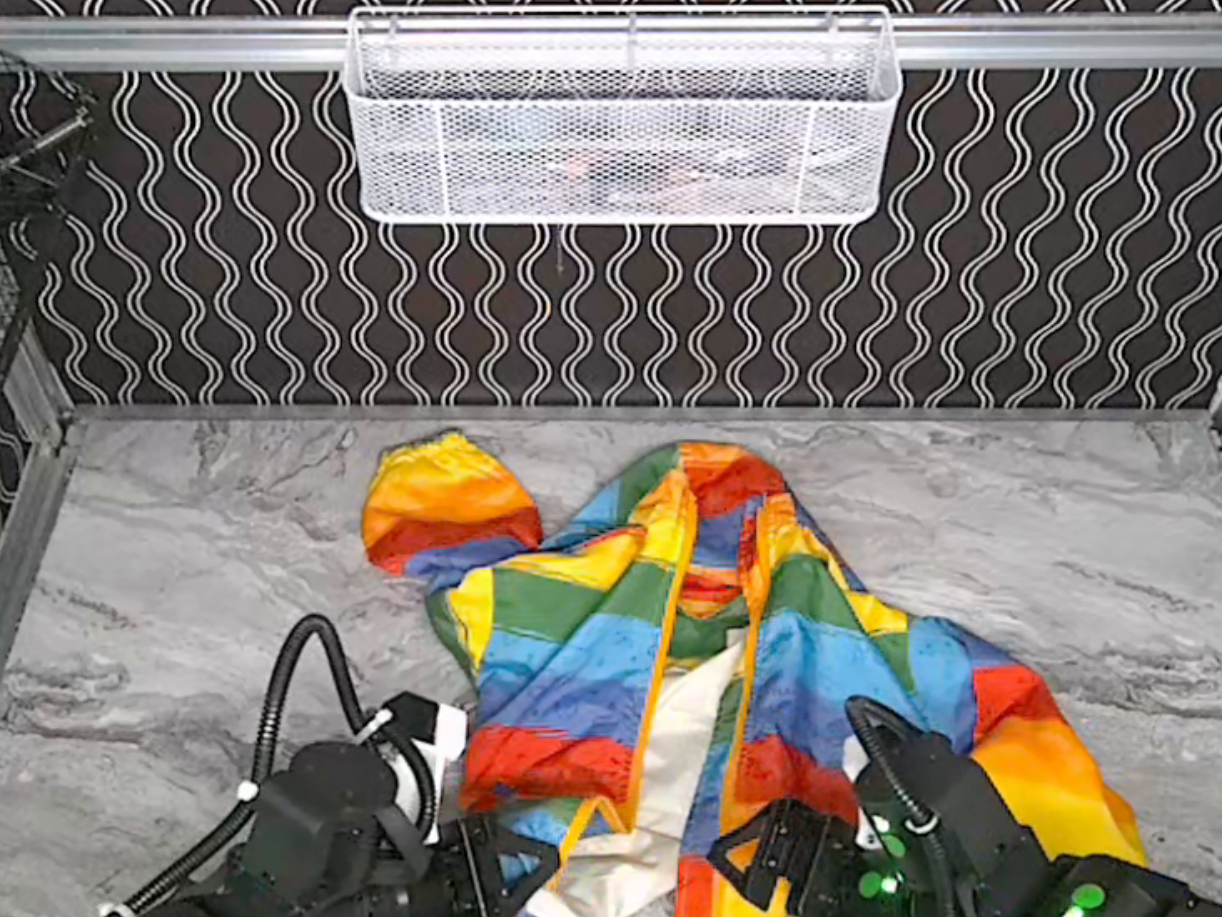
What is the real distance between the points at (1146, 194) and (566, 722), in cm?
67.5
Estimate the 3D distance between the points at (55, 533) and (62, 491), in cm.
5.3
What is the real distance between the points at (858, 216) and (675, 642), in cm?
36.2
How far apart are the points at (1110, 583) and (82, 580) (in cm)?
90.7
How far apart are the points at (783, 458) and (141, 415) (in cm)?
63.9
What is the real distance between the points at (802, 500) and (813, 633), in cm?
19.6
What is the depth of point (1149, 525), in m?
1.141
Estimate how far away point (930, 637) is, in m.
1.021
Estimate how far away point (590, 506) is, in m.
1.133
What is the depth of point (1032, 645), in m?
1.053
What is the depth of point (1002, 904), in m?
0.625
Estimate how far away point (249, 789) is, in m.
0.610
